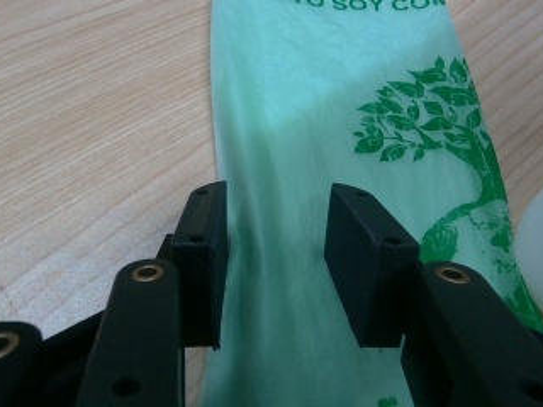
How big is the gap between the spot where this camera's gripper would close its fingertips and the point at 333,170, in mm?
30

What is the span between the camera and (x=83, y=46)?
0.466 feet

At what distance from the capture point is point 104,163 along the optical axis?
119mm

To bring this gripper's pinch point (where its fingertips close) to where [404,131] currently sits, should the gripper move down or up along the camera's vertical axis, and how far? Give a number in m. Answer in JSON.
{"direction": "up", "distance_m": 0.033}

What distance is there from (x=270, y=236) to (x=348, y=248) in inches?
1.31

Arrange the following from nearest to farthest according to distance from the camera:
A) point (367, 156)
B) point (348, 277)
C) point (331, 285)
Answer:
1. point (348, 277)
2. point (331, 285)
3. point (367, 156)

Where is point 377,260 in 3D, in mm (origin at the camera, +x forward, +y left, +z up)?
(72, -20, -11)

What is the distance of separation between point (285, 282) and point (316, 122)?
60 millimetres

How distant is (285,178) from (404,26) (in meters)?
0.095

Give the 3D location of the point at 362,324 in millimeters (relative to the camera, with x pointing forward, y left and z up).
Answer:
(79, -19, -26)

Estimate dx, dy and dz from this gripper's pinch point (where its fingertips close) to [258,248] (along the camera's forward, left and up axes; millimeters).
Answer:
(-1, 6, -7)

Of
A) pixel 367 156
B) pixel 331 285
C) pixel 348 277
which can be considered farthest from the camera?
pixel 367 156

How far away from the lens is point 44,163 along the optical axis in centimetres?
11.7

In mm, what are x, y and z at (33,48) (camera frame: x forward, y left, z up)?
(139, 96, 62)

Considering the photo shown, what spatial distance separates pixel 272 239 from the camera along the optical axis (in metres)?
0.113

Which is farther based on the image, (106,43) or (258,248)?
(106,43)

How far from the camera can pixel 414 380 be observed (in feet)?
0.234

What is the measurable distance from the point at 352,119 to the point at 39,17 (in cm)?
13.7

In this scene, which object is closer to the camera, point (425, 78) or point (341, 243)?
point (341, 243)

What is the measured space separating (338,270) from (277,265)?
0.067ft

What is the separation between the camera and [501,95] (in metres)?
0.149

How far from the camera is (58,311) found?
97 millimetres

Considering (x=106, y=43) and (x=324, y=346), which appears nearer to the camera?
(x=324, y=346)

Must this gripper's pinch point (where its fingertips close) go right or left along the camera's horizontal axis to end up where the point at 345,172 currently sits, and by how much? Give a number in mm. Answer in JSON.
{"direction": "right", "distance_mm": 23}

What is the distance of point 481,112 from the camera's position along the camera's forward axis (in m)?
0.144

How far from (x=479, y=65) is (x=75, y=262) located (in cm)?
16.9

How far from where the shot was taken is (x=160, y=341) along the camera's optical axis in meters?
0.052
